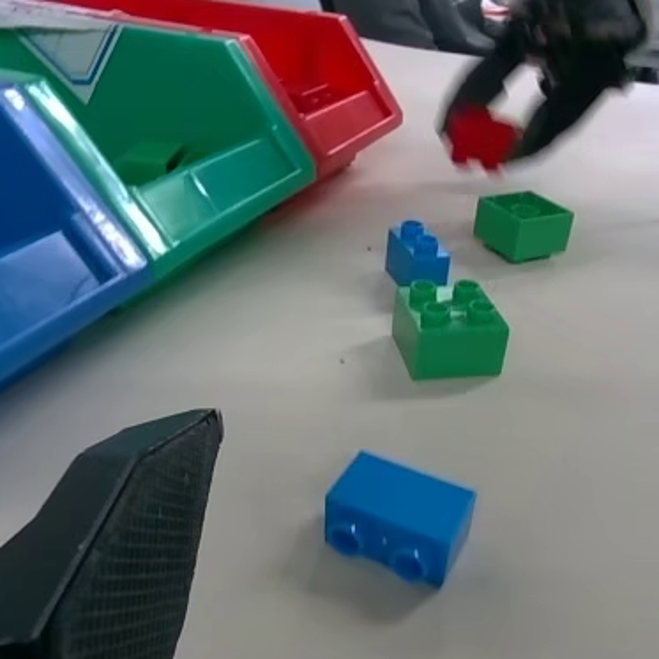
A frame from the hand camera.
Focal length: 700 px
Q: Robot gripper fingers open to 1.2 centimetres: is the blue block at 400,516 narrow enough to fit between them?
[a] Yes
[b] No
A: b
Q: Which direction on screen, down or up, brings the green block at 451,334 to the blue block at 400,516?
[a] down
[b] up
A: a
